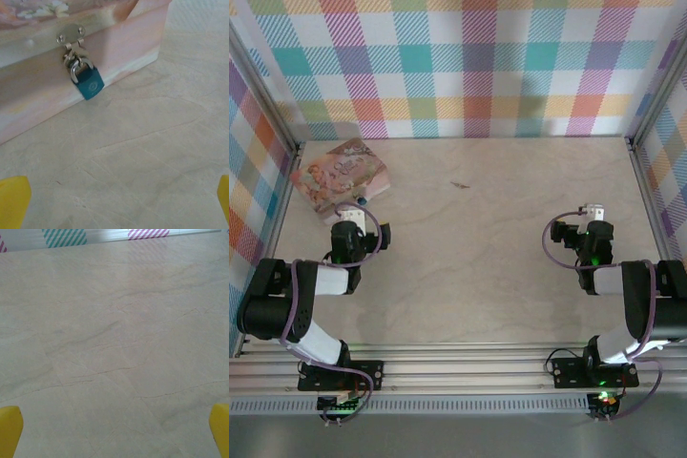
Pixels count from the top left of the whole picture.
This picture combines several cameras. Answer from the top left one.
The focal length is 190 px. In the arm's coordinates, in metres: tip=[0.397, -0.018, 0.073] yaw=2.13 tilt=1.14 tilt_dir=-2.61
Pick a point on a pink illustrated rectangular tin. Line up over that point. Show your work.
Pink illustrated rectangular tin: at (15, 100)
Going straight down, the gripper lands at: (120, 211)
Offset right in the picture: about -0.083 m
Offset up in the picture: about 0.069 m
Picture right, in the arm's axes = (cos(yaw), sin(yaw)) = (cos(2.13), sin(2.13)) = (-0.531, 0.848)
Picture up, in the arm's axes = (-sin(yaw), cos(yaw)) = (-0.848, -0.531)
Move = offset right * picture right + offset up * picture up = -0.083 * (-0.531, 0.848) + 0.069 * (-0.848, -0.531) = (-0.014, -0.107) m
Target = tip + move = (0.397, -0.018) + (-0.014, -0.107) = (0.383, -0.125) m
Distance to move = sqrt((-0.014)^2 + (-0.107)^2) = 0.108 m
Already lined up (within 0.02 m)? 0.108 >= 0.02, so no
